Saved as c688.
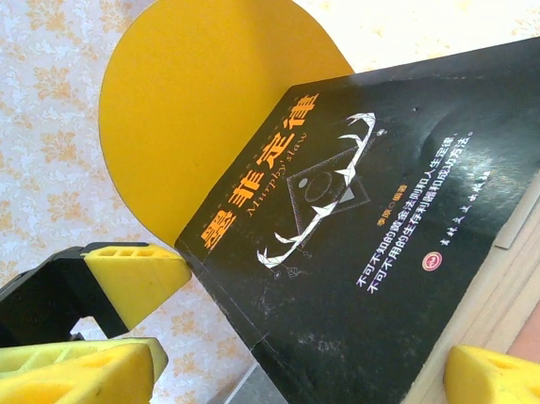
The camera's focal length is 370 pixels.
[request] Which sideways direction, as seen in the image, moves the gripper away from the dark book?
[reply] Left.
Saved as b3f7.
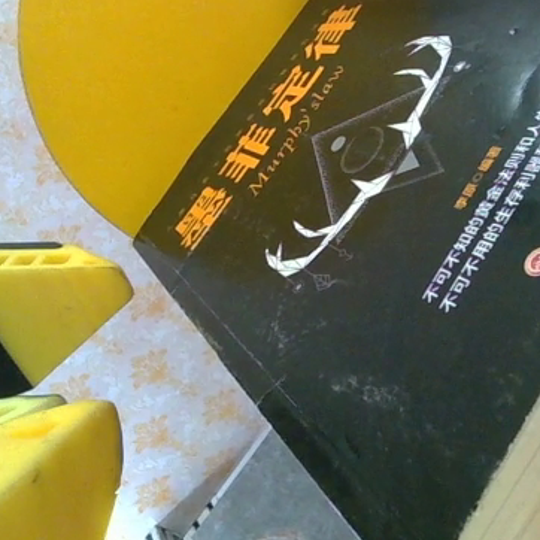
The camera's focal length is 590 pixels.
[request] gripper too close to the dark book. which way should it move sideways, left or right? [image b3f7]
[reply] Left.
